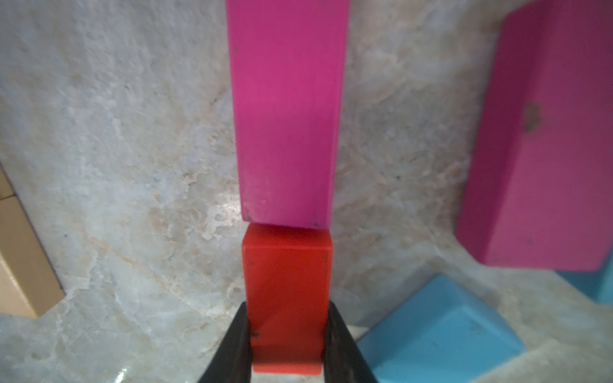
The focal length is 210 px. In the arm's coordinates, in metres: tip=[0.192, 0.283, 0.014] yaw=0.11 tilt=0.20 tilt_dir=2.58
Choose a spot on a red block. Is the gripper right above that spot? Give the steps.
Red block: pixel (286, 291)
Spot straight below the gripper: (294, 314)
Gap right in the image ≈ 0.000 m
Gap up in the image ≈ 0.024 m
Image right, in the arm's axes = (cos(yaw), sin(yaw)) = (cos(0.11), sin(0.11)) = (0.994, 0.110)
Image up, in the arm's axes = (-sin(yaw), cos(yaw)) = (-0.110, 0.994)
Move = gap right · image right + gap up · image up = 0.000 · (0.994, 0.110) + 0.024 · (-0.110, 0.994) = (-0.003, 0.024) m
Target = tip + move = (0.192, 0.283) + (-0.003, 0.024) = (0.189, 0.307) m
Length of the move = √((-0.003)² + 0.024²) = 0.024 m
Lined up (within 0.02 m)? 0.024 ≥ 0.02, so no
